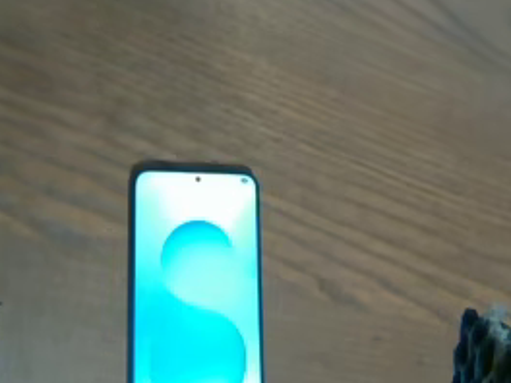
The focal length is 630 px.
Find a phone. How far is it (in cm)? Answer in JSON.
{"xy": [196, 285], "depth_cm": 33.8}
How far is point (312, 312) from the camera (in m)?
0.37
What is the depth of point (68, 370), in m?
0.31
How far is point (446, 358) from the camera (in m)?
0.41
